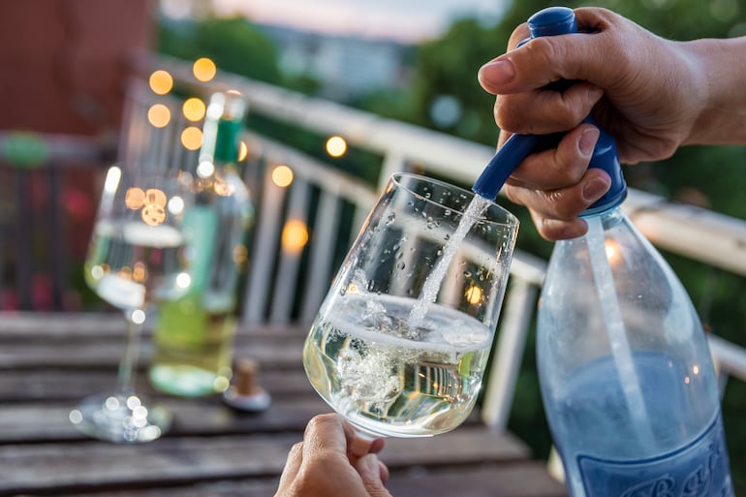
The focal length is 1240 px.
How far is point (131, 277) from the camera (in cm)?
97.2
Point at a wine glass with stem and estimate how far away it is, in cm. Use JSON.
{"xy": [134, 284], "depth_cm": 97.3}
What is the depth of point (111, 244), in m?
0.975
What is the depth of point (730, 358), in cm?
94.5
